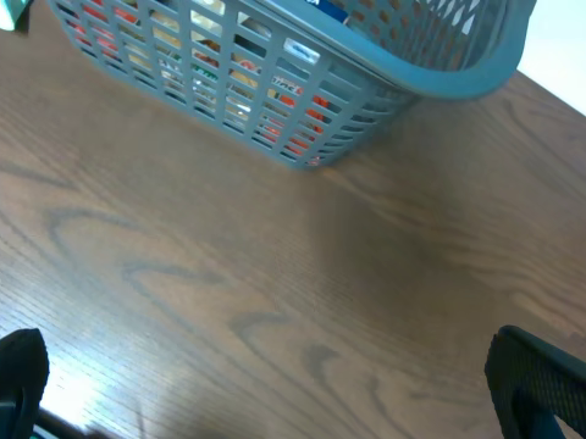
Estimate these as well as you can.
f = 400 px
camera range to point 337,350: 46.3 centimetres
greater camera distance (point 183,284, point 526,57): point 526,57
point 112,396 compared to point 531,243, nearer: point 112,396
direct distance point 183,284–point 112,396: 13.2 centimetres
distance from camera to point 266,354: 44.1 centimetres
point 154,260 depth value: 43.4 centimetres
